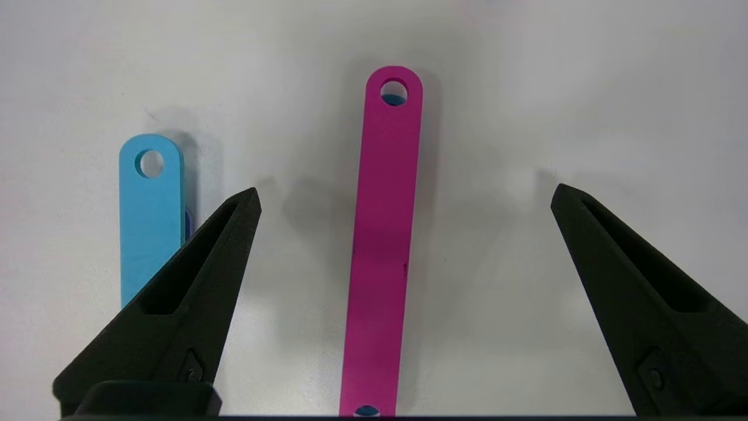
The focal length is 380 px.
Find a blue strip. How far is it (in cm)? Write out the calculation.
Pixel: (152, 196)
Opposite edges: (119, 220), (184, 219)
Apparent span = √((184 - 119)² + (220 - 219)²) = 65 px
True span ≈ 2.1 cm
Depth = focal length · true span / apparent span = 380 · 2.1 / 65 = 12.3 cm
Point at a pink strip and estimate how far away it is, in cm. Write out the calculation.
Pixel: (388, 165)
Opposite edges: (353, 239), (409, 244)
Apparent span = √((409 - 353)² + (244 - 239)²) = 56 px
True span ≈ 1.9 cm
Depth = focal length · true span / apparent span = 380 · 1.9 / 56 = 12.9 cm
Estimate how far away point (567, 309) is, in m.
0.143
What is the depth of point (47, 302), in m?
0.135
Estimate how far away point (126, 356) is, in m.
0.068
